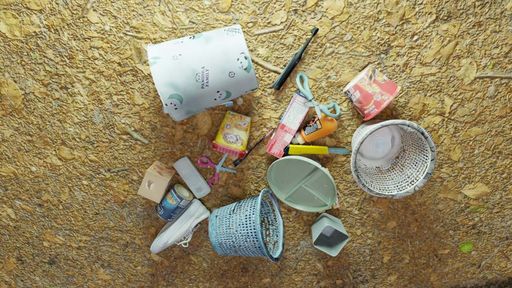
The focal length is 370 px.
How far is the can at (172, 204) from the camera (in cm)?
122.0
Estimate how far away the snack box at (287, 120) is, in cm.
113.4
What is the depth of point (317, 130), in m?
1.104
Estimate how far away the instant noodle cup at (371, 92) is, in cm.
106.0
